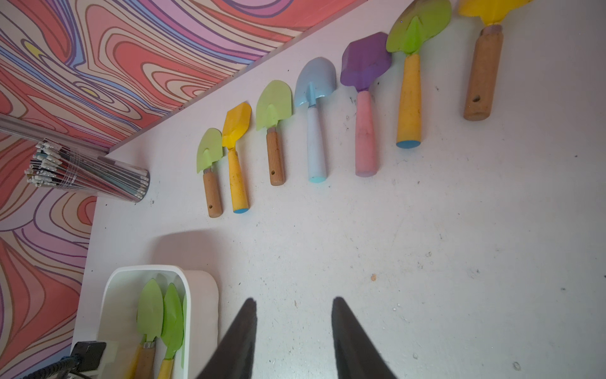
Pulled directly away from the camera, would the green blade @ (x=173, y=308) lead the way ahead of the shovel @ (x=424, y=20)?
yes
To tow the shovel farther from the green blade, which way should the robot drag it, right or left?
right
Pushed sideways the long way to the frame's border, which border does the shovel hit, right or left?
left
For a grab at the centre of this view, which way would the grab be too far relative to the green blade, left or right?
right
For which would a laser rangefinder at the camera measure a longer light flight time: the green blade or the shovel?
the green blade
